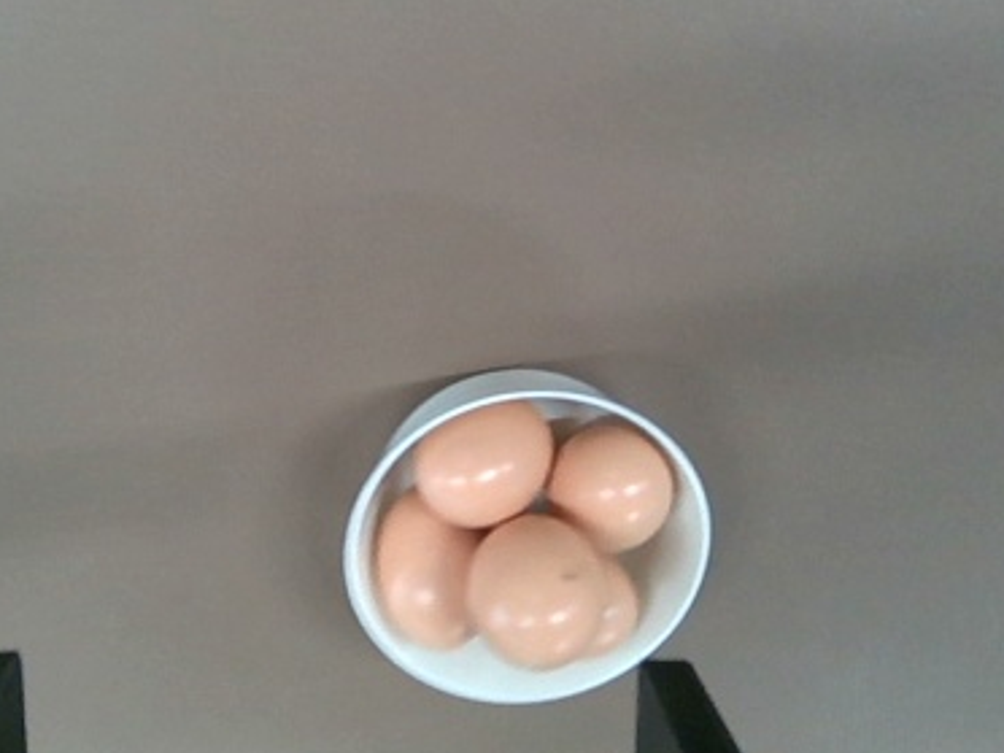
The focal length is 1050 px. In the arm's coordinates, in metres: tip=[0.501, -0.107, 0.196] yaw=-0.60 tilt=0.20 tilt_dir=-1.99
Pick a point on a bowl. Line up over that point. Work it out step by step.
Bowl: pixel (694, 581)
Going straight down, the gripper lands at: (347, 294)
Gap right in the image ≈ 0.115 m
Gap up in the image ≈ -0.092 m
Image right, in the arm's axes = (cos(yaw), sin(yaw)) = (cos(-0.60), sin(-0.60)) = (0.825, -0.565)
Image up, in the arm's axes = (-sin(yaw), cos(yaw)) = (0.565, 0.825)
Move = gap right × image right + gap up × image up = 0.115 × (0.825, -0.565) + (-0.092) × (0.565, 0.825) = (0.043, -0.141) m
Target = tip + move = (0.501, -0.107) + (0.043, -0.141) = (0.544, -0.248) m
Length of the move = √(0.043² + (-0.141)²) = 0.147 m
Already lined up (within 0.02 m)? 0.147 ≥ 0.02, so no
